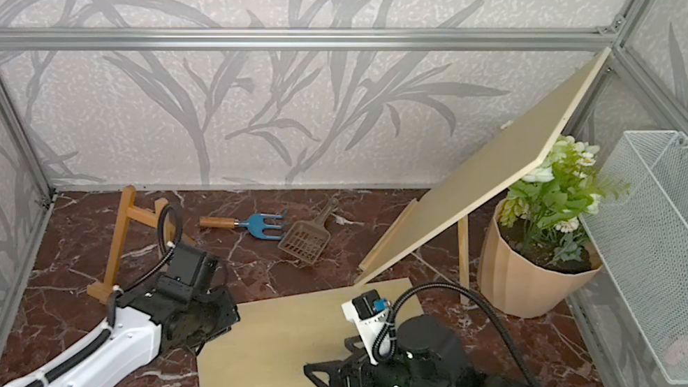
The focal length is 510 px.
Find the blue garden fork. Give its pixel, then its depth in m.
(257, 223), 1.160 m
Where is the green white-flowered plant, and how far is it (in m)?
(554, 203), 0.840 m
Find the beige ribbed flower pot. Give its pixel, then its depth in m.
(526, 269), 0.869 m
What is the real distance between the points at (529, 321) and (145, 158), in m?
0.894
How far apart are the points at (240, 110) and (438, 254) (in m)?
0.529
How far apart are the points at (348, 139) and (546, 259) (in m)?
0.478
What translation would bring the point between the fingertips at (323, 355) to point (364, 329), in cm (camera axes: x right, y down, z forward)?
4.7, -5.4, -8.0
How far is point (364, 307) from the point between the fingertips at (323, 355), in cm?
13.7
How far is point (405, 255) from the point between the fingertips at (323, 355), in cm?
20.6
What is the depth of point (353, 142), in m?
1.185
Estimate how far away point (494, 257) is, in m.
0.934
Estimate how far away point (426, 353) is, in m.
0.582
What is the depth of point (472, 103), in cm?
110.2
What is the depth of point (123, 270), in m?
1.087
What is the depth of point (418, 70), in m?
1.043
